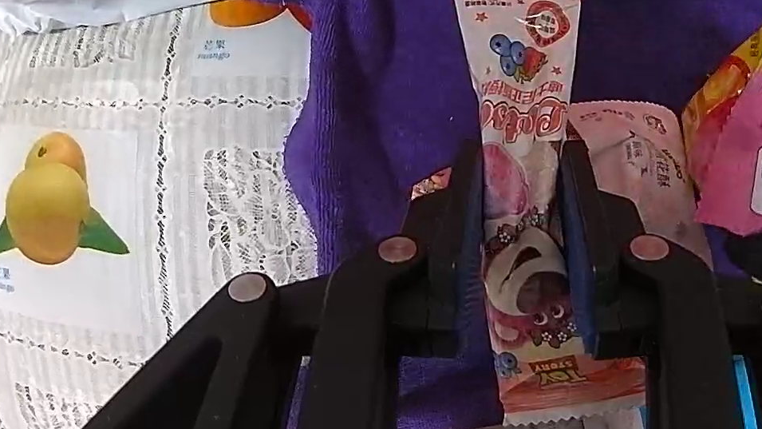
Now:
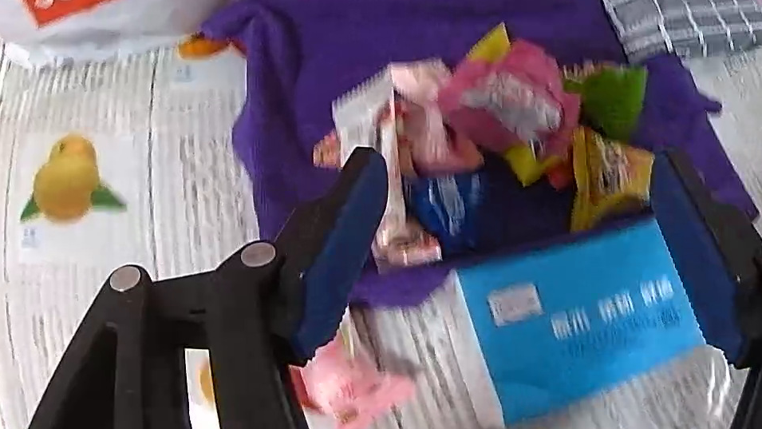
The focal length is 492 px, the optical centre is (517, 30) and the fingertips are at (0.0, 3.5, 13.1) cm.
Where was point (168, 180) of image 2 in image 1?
[187, 214]
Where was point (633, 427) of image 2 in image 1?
out of view
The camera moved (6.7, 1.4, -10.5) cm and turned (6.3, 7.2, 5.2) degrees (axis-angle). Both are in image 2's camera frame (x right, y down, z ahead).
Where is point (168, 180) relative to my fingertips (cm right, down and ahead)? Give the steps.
In image 1: (187, 214)
Lens distortion: significant, but it mostly cancels in the depth
Corrected for the turn = (187, 214) rotated by (-6.3, -7.2, -5.2) degrees = (90, 339)
Shift in y = 339 − 180 = 159 px
Pixels from centre = 339 − 30 = 309 px
Depth = (focal length × move down − pixels from centre × move ahead) / shift = (492 × 1.4 − 309 × (-10.5)) / 159 = (688.8 − (-3244.5)) / 159 = 3933.3 / 159 = 24.7 cm
Right of the camera ≈ -22.5 cm
Down from the camera ≈ 9.7 cm
Offset = (right, down, depth) − fingertips = (-22.5, 9.7, 24.7) − (0.0, 3.5, 13.1) = (-22.5, 6.2, 11.6) cm
Between the fingers? no
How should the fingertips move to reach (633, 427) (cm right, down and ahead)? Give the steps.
In image 1: out of view, so can't triangulate
Depth ≈ 22.7 cm
Right of the camera ≈ 7.3 cm
Down from the camera ≈ 25.0 cm
Offset = (right, down, depth) − fingertips = (7.3, 25.0, 22.7) − (0.0, 3.5, 13.1) = (7.3, 21.5, 9.6) cm
Between the fingers? no
